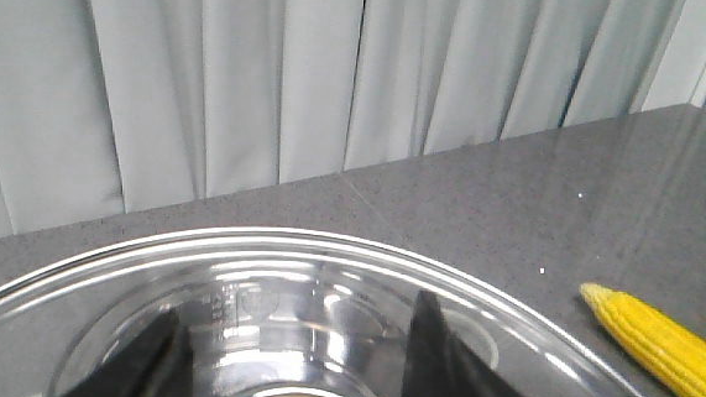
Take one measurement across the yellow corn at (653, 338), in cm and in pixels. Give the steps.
True size ≈ 4.5 cm
Edges: (636, 358), (670, 319)
Size in the image = √((670 − 636)² + (358 − 319)²) = 52 px
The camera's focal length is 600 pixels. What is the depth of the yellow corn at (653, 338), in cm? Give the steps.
Depth = focal length × true size ÷ size in the image = 600 × 4.5 ÷ 52 = 51.9 cm
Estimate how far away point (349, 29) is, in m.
0.681
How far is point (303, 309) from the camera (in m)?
0.203
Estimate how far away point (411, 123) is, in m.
0.811
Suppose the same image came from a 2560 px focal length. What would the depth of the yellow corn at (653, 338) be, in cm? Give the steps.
Depth = focal length × true size ÷ size in the image = 2560 × 4.5 ÷ 52 = 221.5 cm
